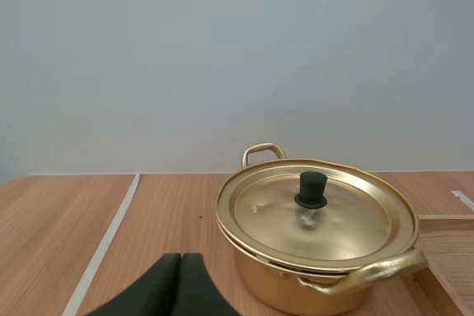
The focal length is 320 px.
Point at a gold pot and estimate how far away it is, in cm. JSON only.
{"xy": [329, 231], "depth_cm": 24.8}
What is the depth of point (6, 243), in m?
0.367
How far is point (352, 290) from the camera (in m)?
0.205
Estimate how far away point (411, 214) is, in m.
0.263
